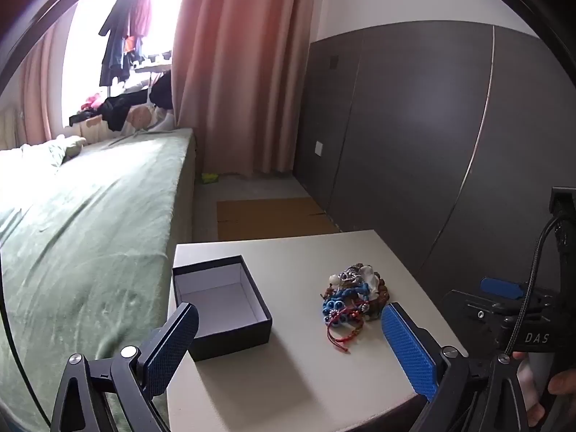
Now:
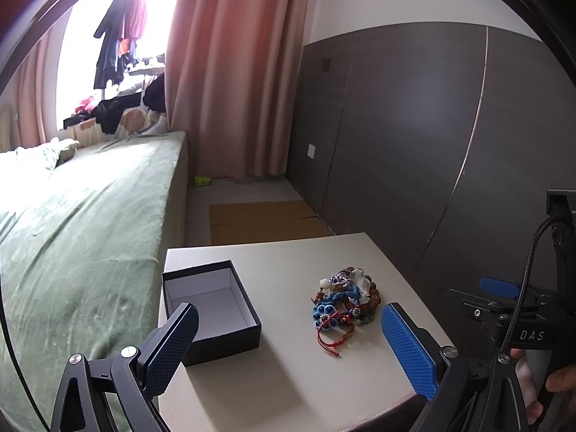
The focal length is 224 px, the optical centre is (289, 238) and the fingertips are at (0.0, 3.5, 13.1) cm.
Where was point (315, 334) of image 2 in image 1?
[324, 330]
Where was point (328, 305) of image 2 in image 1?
[338, 301]
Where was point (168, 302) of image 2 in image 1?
[178, 297]
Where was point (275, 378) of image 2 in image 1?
[284, 373]
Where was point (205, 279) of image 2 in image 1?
[215, 275]
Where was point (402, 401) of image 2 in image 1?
[405, 400]
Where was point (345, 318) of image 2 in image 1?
[354, 314]
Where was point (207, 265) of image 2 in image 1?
[217, 260]
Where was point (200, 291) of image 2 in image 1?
[209, 286]
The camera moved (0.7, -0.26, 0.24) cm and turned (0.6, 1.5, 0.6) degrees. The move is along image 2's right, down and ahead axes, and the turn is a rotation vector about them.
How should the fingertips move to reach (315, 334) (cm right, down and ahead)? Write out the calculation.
Same point in image 1: (324, 330)
Lens distortion: small
Without the rotation = (324, 330) rotated by (-0.6, -1.5, -0.6) degrees = (319, 332)
Shift in x = 319 - 315 = 4 px, too small to triangulate
Depth: about 29.0 cm
Right of the camera: about 3.6 cm
Down from the camera: about 13.3 cm
From the fingertips = (right, down, depth) - fingertips = (3.6, 13.3, 29.0) - (0.0, 3.5, 13.1) = (3.6, 9.8, 15.9) cm
Between the fingers? no
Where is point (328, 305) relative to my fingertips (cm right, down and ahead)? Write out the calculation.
Same point in image 1: (338, 301)
Lens distortion: small
Without the rotation = (338, 301) rotated by (-0.6, -1.5, -0.6) degrees = (333, 303)
Shift in x = 333 - 328 = 5 px, too small to triangulate
Depth: about 31.0 cm
Right of the camera: about 5.7 cm
Down from the camera: about 9.7 cm
From the fingertips = (right, down, depth) - fingertips = (5.7, 9.7, 31.0) - (0.0, 3.5, 13.1) = (5.7, 6.2, 17.9) cm
Between the fingers? no
